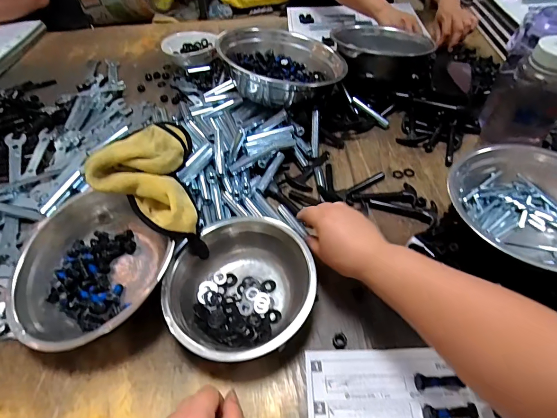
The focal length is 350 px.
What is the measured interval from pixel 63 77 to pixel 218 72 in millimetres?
429

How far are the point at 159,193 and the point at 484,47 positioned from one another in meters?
0.941

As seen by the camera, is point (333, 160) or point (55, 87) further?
point (55, 87)

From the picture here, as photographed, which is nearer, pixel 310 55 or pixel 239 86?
pixel 239 86

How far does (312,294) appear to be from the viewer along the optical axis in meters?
0.416

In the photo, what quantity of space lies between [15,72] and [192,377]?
932 millimetres

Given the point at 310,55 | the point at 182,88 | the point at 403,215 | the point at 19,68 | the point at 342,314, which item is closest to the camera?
the point at 342,314

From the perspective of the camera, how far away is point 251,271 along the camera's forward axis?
500 mm

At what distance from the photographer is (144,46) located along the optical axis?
3.254 ft

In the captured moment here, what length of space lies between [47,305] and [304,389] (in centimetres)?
35.5

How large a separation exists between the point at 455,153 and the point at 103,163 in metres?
0.604

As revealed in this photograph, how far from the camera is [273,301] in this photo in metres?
0.468

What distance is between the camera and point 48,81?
889mm

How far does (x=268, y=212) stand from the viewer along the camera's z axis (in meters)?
0.567

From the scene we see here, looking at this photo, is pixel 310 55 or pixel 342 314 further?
pixel 310 55

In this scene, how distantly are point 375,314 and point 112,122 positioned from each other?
62.5 cm

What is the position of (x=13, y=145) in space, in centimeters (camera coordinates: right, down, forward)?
(-50.5, -12.1, 67.2)

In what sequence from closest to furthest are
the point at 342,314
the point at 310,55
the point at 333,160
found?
the point at 342,314 < the point at 333,160 < the point at 310,55

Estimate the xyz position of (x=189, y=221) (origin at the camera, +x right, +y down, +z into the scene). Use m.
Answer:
(-0.113, 0.016, 0.448)

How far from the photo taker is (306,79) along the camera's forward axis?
29.72 inches

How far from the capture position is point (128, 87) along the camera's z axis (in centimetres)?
83.5

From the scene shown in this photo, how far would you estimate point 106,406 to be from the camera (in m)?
0.399

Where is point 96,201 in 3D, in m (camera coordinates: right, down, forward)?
(-0.261, -0.011, 0.508)
